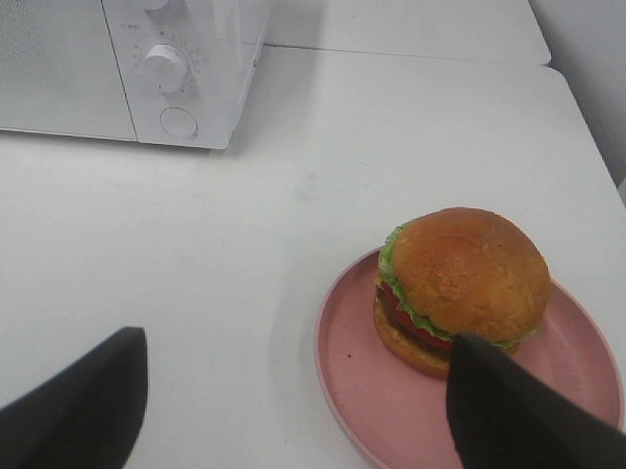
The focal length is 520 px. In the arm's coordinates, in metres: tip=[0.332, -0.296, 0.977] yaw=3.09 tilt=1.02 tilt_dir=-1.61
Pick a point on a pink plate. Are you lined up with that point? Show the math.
Pink plate: pixel (386, 408)
Where the gripper would land if it went straight down: below the picture
Offset right in the picture ≈ 0.059 m
Offset up in the picture ≈ 0.072 m
Picture right, in the arm's axes = (cos(yaw), sin(yaw)) = (cos(3.09), sin(3.09)) = (-0.999, 0.052)
Picture up, in the arm's axes = (-sin(yaw), cos(yaw)) = (-0.052, -0.999)
Move = offset right * picture right + offset up * picture up = 0.059 * (-0.999, 0.052) + 0.072 * (-0.052, -0.999) = (-0.063, -0.069) m
New position = tip + move = (0.332, -0.296) + (-0.063, -0.069) = (0.269, -0.365) m
Distance to move = sqrt((-0.063)^2 + (-0.069)^2) = 0.093 m
Lined up (within 0.02 m)? 0.093 >= 0.02, so no
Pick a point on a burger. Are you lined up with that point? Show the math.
Burger: pixel (461, 287)
Where the gripper would land if it went straight down: below the picture
Offset right in the picture ≈ 0.099 m
Offset up in the picture ≈ 0.118 m
Picture right, in the arm's axes = (cos(yaw), sin(yaw)) = (cos(3.09), sin(3.09)) = (-0.999, 0.052)
Picture up, in the arm's axes = (-sin(yaw), cos(yaw)) = (-0.052, -0.999)
Move = offset right * picture right + offset up * picture up = 0.099 * (-0.999, 0.052) + 0.118 * (-0.052, -0.999) = (-0.105, -0.113) m
New position = tip + move = (0.332, -0.296) + (-0.105, -0.113) = (0.227, -0.409) m
Distance to move = sqrt((-0.105)^2 + (-0.113)^2) = 0.154 m
Lined up (within 0.02 m)? 0.154 >= 0.02, so no
